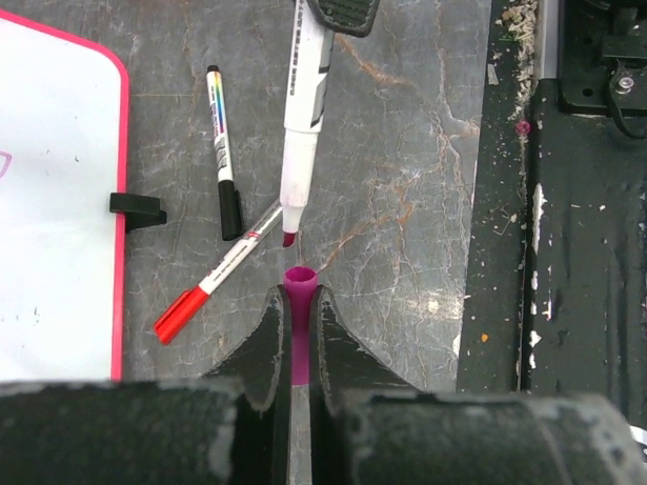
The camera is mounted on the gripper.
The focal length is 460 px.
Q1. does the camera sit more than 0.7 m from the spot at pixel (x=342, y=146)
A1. No

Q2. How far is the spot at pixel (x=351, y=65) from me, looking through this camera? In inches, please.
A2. I'd say 13.2 in.

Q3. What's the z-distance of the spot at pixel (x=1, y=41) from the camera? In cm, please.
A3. 28.3 cm, roughly.

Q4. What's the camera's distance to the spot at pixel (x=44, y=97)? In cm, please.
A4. Roughly 28.9 cm.

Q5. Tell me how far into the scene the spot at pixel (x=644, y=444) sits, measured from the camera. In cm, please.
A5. Somewhere near 23.2 cm.

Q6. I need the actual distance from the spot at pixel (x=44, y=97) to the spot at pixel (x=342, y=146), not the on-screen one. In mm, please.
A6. I get 198 mm.

